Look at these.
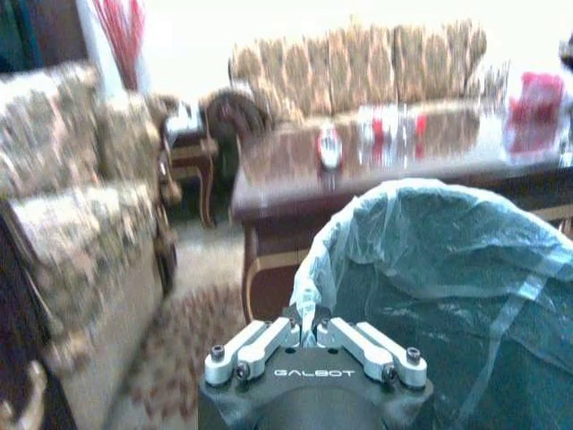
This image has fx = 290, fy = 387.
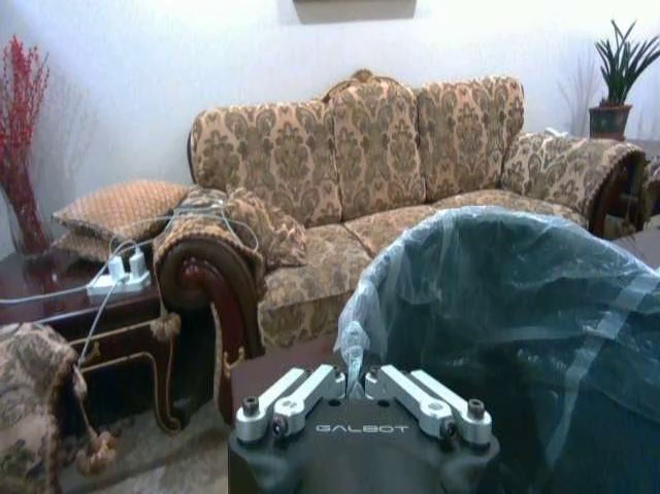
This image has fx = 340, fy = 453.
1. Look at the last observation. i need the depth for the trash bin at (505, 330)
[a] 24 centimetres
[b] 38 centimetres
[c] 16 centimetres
[a] 24 centimetres
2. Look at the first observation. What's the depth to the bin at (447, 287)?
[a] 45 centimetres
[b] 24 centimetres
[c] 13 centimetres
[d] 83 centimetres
[b] 24 centimetres
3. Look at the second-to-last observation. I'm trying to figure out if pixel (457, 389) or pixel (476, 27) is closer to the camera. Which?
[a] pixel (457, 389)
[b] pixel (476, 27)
[a] pixel (457, 389)
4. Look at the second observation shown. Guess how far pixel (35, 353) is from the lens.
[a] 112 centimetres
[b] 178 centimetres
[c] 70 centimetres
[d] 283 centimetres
[c] 70 centimetres
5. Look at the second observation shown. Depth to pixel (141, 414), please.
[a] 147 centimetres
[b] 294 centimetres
[a] 147 centimetres
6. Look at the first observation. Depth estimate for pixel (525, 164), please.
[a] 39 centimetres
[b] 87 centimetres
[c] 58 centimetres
[c] 58 centimetres
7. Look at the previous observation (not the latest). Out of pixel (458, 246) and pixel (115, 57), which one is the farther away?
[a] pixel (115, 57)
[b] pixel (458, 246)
[a] pixel (115, 57)
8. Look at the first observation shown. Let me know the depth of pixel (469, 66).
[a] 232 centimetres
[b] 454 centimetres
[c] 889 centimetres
[a] 232 centimetres
